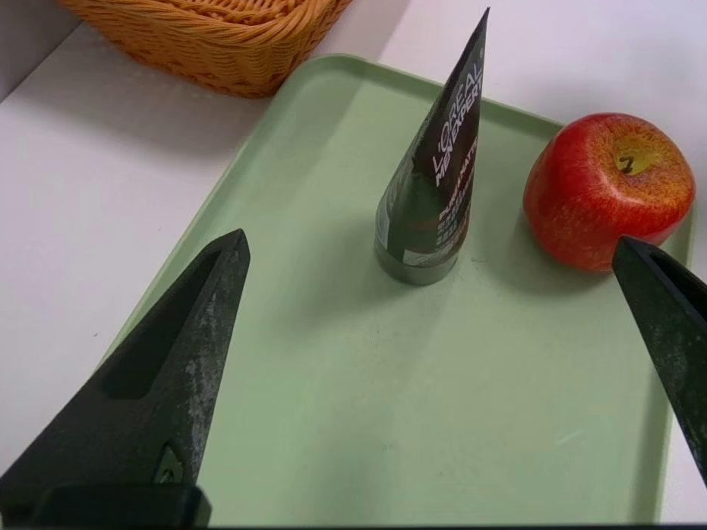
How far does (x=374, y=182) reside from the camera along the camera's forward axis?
300 millimetres

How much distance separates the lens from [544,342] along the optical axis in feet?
0.835

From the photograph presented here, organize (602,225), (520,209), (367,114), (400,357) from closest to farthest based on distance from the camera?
(602,225), (400,357), (520,209), (367,114)

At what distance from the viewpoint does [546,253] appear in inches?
10.91

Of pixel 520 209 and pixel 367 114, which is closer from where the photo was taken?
pixel 520 209

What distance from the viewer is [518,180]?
300mm

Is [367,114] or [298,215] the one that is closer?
[298,215]

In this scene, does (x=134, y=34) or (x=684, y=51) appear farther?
(x=684, y=51)

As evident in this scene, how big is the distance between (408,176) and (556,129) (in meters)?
0.177

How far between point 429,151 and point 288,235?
132mm

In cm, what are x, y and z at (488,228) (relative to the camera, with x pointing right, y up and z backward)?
(8.1, 2.2, -28.5)

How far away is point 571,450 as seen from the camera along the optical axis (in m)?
0.231

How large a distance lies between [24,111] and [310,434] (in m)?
0.276

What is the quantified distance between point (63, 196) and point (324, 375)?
0.194 m

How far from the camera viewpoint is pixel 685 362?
8.8 cm

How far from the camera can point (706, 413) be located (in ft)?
0.269

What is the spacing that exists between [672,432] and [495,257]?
0.418 ft

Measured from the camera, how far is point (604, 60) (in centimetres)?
34.7

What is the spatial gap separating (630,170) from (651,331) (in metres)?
0.158

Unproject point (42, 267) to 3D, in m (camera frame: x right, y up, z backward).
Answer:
(-0.172, -0.002, -0.285)

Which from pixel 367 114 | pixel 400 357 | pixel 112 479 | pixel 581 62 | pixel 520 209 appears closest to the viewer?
pixel 112 479

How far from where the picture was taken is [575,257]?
0.240 meters

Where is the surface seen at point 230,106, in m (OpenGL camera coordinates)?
(-0.081, 0.105, -0.331)
